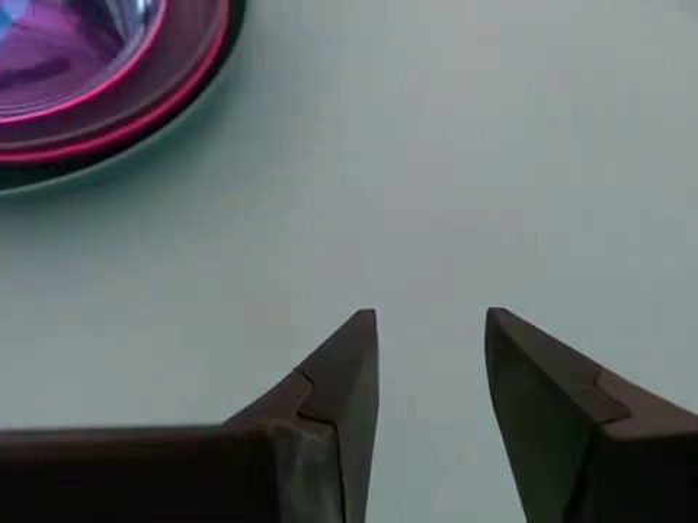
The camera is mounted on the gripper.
Input: Find the distance between pixel x=655, y=170 and the camera. In millimeters, please. Leave out the unit.
Output: 292
Input: Compute the depth of pixel x=662, y=143 in camera coordinates. In millimeters, please. Leave out the unit.
Output: 300
Input: Nearer to camera: pixel x=525, y=121, or pixel x=531, y=307?
Output: pixel x=531, y=307
